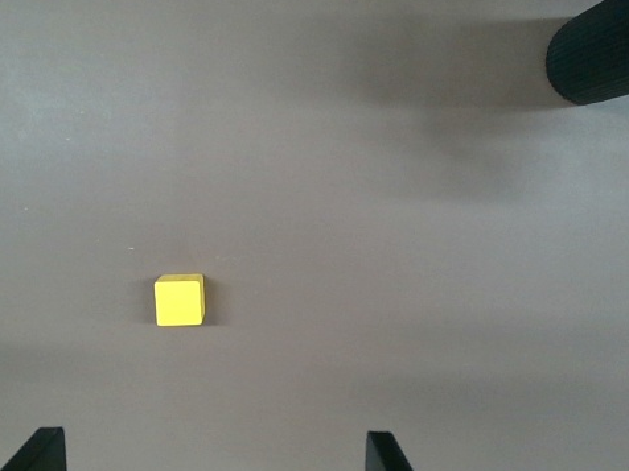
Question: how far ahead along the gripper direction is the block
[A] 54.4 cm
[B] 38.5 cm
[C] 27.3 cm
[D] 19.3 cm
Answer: B

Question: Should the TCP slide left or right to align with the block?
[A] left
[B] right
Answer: A

